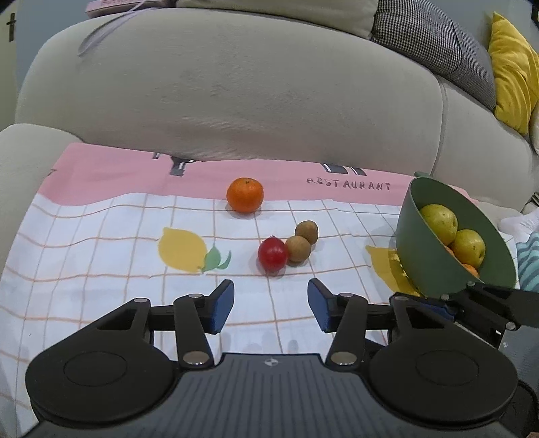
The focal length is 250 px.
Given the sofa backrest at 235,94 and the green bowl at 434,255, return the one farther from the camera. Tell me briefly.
the sofa backrest
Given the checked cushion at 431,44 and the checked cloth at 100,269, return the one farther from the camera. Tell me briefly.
the checked cushion
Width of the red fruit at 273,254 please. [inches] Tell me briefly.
Close to 1.2 inches.
